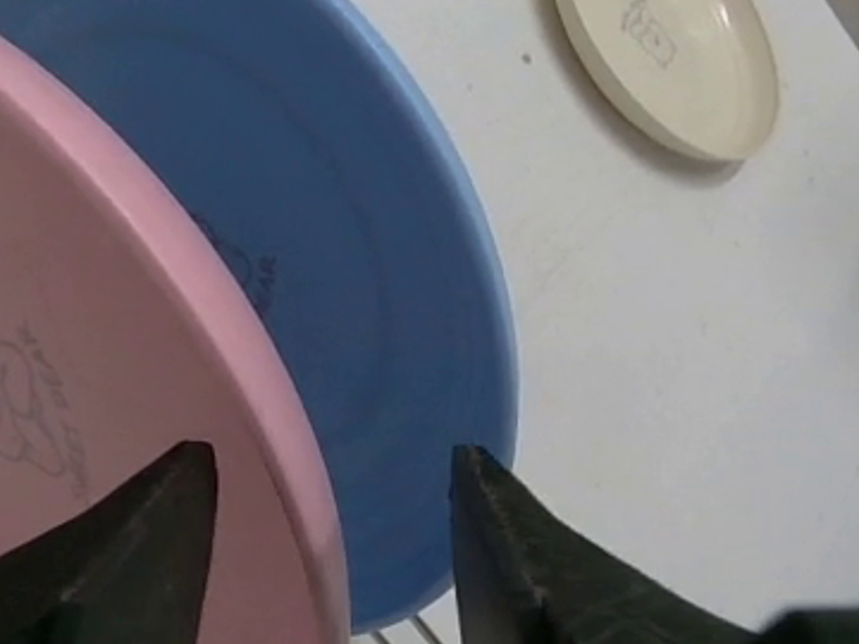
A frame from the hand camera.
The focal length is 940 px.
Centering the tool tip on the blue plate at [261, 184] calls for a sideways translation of 0.6 in to the left.
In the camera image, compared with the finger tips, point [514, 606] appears lower.
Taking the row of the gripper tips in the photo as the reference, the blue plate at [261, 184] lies above it.
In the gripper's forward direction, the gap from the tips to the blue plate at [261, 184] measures 2.8 in.
